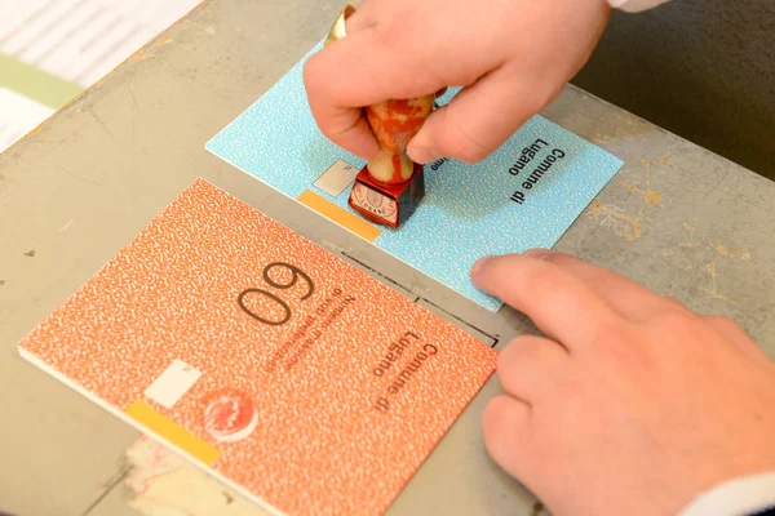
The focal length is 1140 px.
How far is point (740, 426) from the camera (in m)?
0.423
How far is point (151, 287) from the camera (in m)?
0.490
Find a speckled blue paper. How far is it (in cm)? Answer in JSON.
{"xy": [450, 188], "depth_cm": 54.1}
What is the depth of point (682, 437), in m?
0.420
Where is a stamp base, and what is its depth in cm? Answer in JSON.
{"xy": [386, 198], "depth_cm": 51.1}
